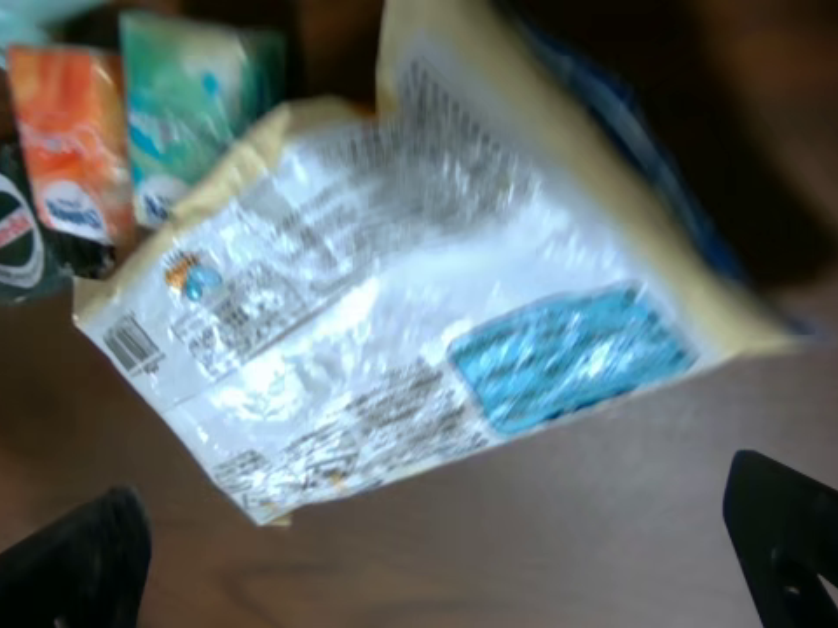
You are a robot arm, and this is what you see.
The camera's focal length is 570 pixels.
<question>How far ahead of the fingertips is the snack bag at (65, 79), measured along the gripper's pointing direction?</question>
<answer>151 mm</answer>
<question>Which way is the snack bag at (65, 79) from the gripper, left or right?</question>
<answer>Left</answer>
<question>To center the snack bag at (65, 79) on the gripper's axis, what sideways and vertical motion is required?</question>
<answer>Left: 131 mm, then up: 63 mm</answer>
